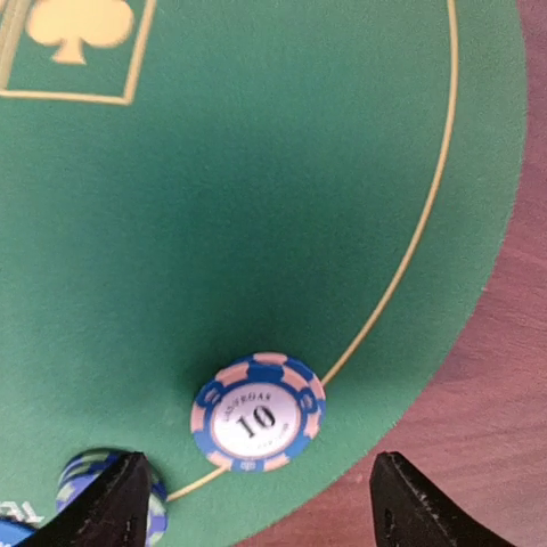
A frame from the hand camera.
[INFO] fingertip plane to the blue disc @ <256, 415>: 23 mm.
